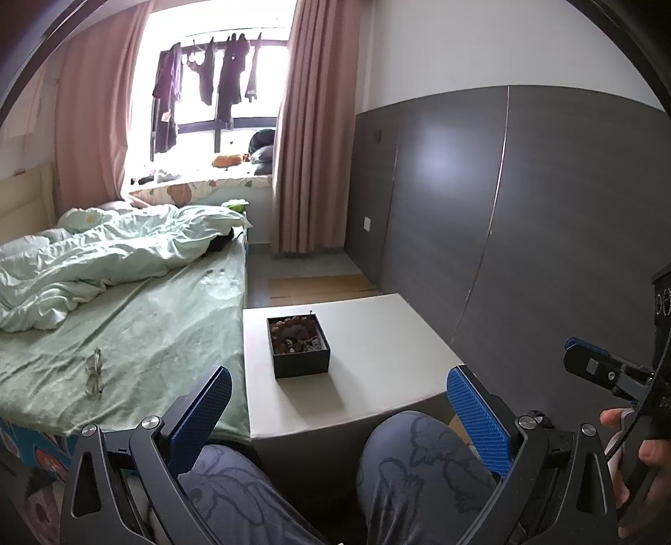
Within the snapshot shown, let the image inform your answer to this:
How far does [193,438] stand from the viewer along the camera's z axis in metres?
0.070

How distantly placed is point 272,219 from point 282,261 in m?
0.341

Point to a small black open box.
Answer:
(299, 346)

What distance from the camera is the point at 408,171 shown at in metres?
1.199

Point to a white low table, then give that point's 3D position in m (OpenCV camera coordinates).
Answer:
(377,348), at (0.087, 0.123, 0.549)

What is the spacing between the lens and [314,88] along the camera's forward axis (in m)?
1.403

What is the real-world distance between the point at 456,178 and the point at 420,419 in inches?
35.98

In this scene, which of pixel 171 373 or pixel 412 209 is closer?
pixel 171 373

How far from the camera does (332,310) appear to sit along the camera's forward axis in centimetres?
66.2

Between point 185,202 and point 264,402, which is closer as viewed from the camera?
point 264,402

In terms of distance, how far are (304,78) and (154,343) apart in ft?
6.027

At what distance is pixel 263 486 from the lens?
0.258 metres

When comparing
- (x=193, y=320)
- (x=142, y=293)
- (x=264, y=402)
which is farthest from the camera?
(x=142, y=293)

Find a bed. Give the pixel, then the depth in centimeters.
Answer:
(139,327), 50.0 centimeters

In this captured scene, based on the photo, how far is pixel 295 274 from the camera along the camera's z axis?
180.5cm

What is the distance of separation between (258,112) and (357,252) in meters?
1.911

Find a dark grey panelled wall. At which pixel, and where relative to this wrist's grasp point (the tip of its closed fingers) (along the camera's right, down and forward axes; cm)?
(545, 234), offset (60.1, -20.0, 42.4)

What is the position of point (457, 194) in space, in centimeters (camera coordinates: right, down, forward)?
(47.6, -38.6, 89.4)

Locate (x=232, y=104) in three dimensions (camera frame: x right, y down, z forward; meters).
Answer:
(-0.952, -1.695, 1.743)

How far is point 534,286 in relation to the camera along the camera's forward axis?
61.5cm

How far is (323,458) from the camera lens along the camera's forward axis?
1.329ft
